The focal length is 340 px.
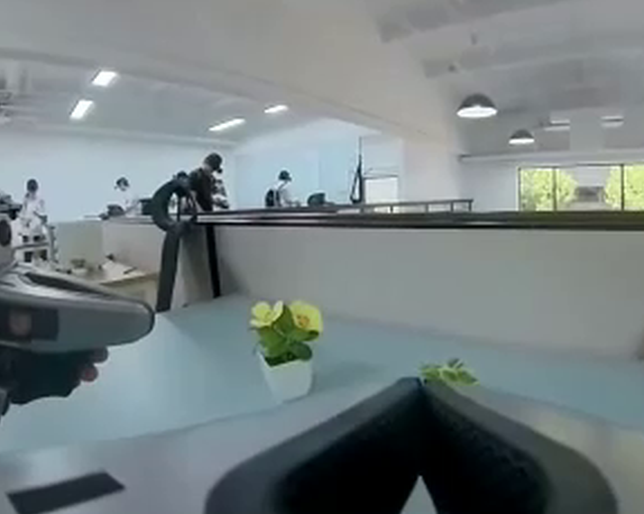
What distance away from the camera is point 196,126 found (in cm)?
538.2

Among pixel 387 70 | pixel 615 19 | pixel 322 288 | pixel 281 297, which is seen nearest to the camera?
pixel 322 288

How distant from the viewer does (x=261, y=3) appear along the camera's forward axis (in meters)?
3.104

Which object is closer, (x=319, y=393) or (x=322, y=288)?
(x=319, y=393)

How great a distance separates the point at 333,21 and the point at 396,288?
417.0cm

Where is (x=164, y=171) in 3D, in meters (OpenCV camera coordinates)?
(-2.470, -1.243, 5.215)

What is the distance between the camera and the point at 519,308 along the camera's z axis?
1.924 ft

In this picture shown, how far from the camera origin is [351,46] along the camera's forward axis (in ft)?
13.004

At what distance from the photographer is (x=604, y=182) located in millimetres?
3752

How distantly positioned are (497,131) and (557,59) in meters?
1.665

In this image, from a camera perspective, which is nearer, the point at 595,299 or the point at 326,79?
the point at 595,299

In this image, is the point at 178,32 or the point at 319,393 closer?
the point at 319,393

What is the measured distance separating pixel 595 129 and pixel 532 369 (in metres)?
5.357

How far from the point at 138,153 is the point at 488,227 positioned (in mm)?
5552

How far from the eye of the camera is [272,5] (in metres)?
3.188

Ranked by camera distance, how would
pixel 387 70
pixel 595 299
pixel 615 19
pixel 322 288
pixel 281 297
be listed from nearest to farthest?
pixel 595 299 < pixel 322 288 < pixel 281 297 < pixel 615 19 < pixel 387 70

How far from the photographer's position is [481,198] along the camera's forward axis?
5098 millimetres

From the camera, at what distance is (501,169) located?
16.012 feet

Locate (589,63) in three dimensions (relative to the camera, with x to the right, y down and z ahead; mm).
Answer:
(3649, -2760, 3296)

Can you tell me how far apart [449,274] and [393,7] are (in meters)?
4.334

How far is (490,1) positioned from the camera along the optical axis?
2956 millimetres

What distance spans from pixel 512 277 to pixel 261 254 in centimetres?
77.7

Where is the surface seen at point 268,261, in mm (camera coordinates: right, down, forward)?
(-170, 15, 1103)
